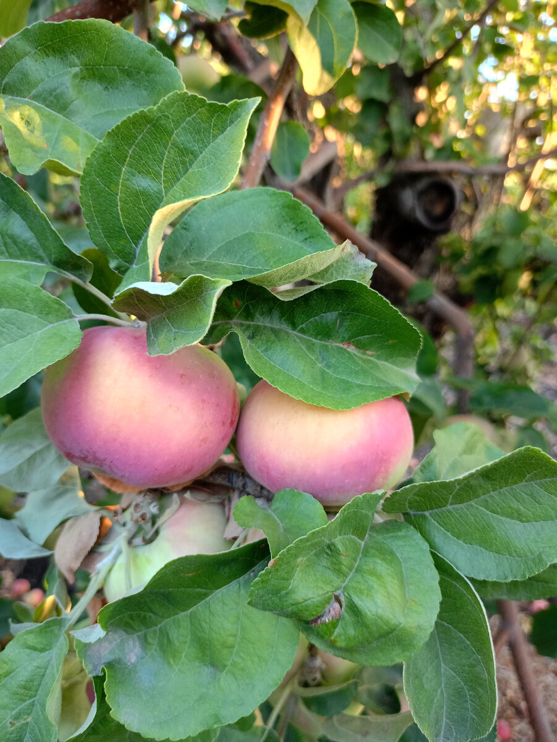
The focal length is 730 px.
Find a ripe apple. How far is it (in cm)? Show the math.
Pixel: (138, 407)
Endpoints: (42, 392), (235, 423)
Size in pixels = √((235 − 42)² + (423 − 392)²) = 195 px
Physical size ≈ 6.7 cm
Depth = focal length × physical size ÷ size in pixels = 730 × 6.7 ÷ 195 = 25.1 cm
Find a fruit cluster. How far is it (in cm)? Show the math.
Pixel: (196, 430)
Endpoints: (41, 409), (407, 465)
Size in pixels = √((407 − 41)² + (465 − 409)²) = 370 px
Physical size ≈ 13.1 cm
Depth = focal length × physical size ÷ size in pixels = 730 × 13.1 ÷ 370 = 25.8 cm
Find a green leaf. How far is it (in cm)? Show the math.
Pixel: (323, 342)
Endpoints: (214, 316), (413, 363)
Size in pixels = √((413 − 214)² + (363 − 316)²) = 204 px
Physical size ≈ 7.2 cm
Depth = focal length × physical size ÷ size in pixels = 730 × 7.2 ÷ 204 = 25.8 cm
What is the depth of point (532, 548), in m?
0.23
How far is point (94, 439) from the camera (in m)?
0.25
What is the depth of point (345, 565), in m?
0.22
